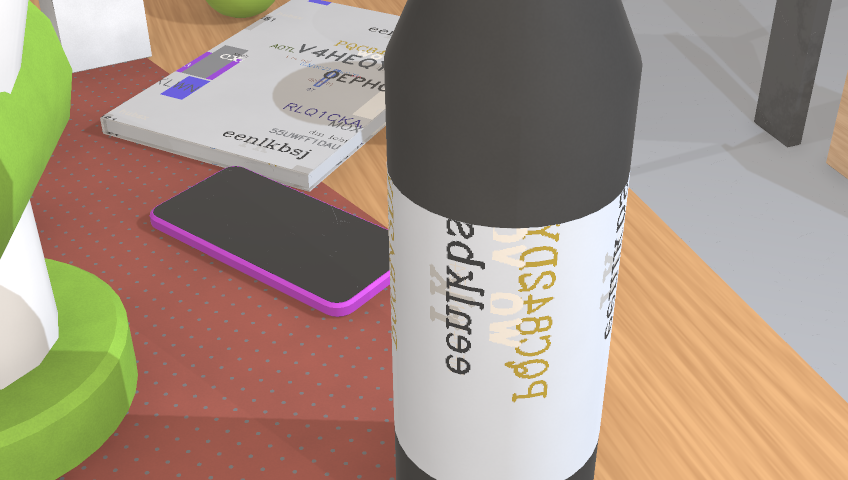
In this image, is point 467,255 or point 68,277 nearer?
point 467,255

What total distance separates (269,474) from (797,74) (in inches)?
87.28

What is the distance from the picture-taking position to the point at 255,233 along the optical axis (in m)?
0.562

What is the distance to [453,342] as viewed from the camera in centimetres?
33.8

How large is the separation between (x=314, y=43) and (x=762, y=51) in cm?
243.4

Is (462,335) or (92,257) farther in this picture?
(92,257)

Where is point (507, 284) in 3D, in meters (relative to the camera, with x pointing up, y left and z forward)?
(-0.013, -0.025, 0.320)

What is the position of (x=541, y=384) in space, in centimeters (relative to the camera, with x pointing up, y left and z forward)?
(-4.6, -3.7, 34.4)

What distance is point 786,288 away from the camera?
6.739ft

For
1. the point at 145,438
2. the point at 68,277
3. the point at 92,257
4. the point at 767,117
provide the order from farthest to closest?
the point at 767,117
the point at 92,257
the point at 68,277
the point at 145,438

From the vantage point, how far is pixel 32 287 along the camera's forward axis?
16.72 inches

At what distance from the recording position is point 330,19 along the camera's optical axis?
30.91 inches

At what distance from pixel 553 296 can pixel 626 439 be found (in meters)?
0.147

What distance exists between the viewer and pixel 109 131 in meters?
0.668

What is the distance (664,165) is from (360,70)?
182.1 cm

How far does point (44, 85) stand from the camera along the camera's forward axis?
0.410 meters

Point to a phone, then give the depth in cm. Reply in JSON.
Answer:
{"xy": [281, 238], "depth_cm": 55.8}

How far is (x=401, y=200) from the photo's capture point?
0.326m
